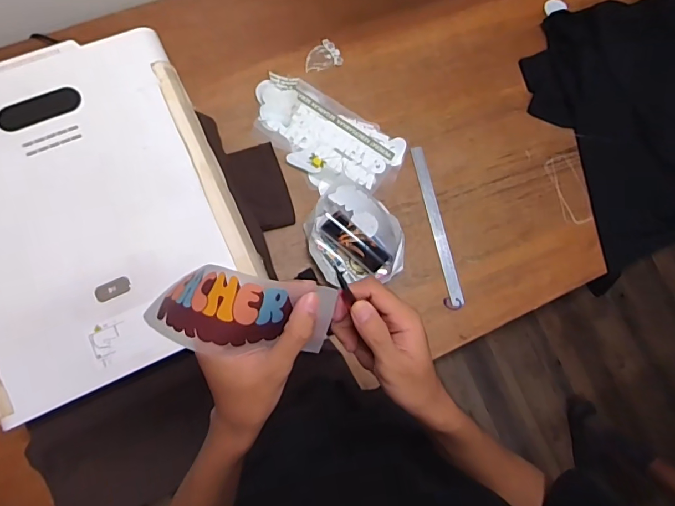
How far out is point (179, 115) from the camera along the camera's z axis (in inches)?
27.47

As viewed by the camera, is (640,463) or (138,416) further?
(640,463)

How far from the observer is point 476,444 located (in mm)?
410

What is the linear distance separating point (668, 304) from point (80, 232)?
83.37 inches

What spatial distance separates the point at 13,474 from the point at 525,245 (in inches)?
40.01

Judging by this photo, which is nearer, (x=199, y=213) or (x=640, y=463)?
(x=199, y=213)

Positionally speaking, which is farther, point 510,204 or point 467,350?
point 467,350

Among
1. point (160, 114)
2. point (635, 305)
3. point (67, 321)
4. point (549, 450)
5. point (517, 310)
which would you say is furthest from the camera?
point (635, 305)

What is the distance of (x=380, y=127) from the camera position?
934mm

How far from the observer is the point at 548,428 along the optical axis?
1.664 meters

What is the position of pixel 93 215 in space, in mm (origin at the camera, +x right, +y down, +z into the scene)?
(-363, -56, 659)

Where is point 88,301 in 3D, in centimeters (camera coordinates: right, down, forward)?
(-35.4, 7.0, 63.2)

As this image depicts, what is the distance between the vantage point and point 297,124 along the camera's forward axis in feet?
2.963

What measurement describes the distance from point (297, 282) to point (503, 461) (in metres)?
0.290

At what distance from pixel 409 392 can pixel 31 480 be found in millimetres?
742

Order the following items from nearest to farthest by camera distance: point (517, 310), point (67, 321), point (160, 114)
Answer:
point (67, 321), point (160, 114), point (517, 310)

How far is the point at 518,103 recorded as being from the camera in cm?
98.4

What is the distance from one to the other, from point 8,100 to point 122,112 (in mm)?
162

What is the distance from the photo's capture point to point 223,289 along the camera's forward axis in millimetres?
305

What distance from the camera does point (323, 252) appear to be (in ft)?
2.783

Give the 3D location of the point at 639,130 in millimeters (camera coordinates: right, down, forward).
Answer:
(683, -277, 1005)

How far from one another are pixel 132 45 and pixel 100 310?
16.56 inches

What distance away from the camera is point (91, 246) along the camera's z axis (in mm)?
649
